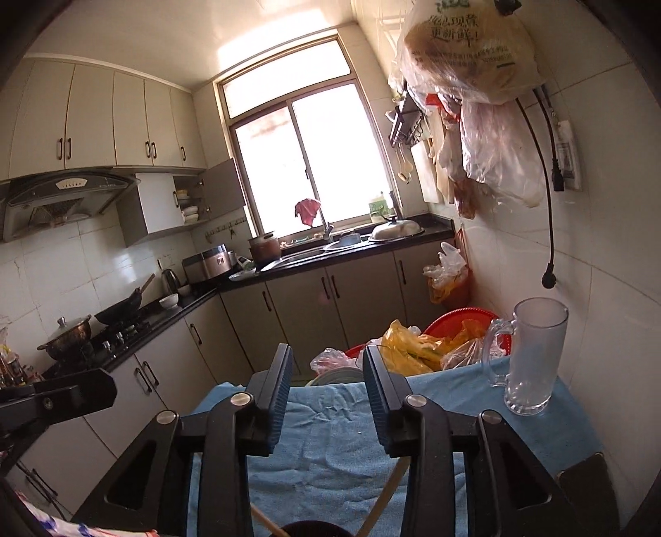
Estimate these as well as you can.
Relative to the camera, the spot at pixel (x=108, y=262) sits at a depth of 1207 millimetres.
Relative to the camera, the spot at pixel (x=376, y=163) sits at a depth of 1718 millimetres.
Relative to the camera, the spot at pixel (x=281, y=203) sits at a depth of 1977 millimetres.
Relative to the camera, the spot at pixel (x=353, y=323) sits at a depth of 1443 millimetres.
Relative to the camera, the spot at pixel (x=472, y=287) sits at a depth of 1042 millimetres.
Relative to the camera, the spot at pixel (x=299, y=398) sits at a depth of 447 millimetres.
